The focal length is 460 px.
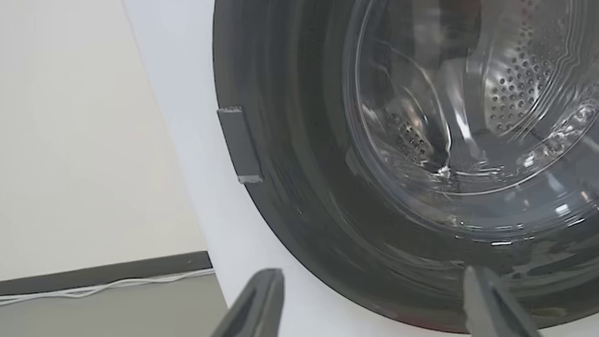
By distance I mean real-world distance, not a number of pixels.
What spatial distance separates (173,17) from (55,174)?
813 millimetres

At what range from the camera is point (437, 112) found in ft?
1.435

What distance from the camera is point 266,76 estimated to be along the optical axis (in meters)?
0.374

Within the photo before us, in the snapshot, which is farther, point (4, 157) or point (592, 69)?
point (4, 157)

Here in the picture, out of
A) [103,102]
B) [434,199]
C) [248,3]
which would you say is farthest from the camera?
[103,102]

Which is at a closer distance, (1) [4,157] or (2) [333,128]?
(2) [333,128]

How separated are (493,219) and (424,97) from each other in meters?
0.141

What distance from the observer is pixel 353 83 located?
1.347ft

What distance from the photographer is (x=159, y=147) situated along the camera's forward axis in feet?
3.371

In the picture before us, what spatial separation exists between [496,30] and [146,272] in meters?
1.013

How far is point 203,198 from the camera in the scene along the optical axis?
0.441 meters

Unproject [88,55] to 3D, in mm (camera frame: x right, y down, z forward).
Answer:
(-383, -203, 957)

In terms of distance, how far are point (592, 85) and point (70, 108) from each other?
93.6cm

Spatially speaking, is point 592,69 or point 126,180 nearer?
point 592,69

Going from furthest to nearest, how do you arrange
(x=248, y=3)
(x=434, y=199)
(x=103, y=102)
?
(x=103, y=102) → (x=434, y=199) → (x=248, y=3)

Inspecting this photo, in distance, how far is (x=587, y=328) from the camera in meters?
0.470

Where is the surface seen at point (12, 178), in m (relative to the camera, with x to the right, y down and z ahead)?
(-0.605, 0.028, 1.079)

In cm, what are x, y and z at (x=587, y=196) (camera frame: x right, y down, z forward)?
(29.2, 2.4, 42.4)

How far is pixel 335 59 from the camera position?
0.397m

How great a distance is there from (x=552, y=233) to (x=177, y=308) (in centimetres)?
84.6

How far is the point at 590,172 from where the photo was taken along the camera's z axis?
42.5 centimetres

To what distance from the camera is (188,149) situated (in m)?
0.426

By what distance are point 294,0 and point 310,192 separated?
0.150 metres
